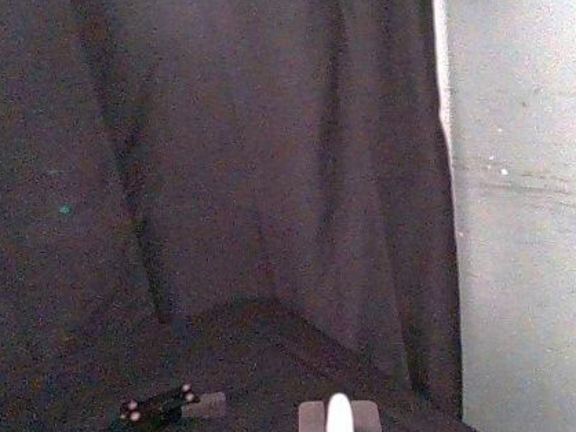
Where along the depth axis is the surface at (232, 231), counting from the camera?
34.5 in
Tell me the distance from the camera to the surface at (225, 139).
32.7 in
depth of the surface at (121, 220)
31.5 in
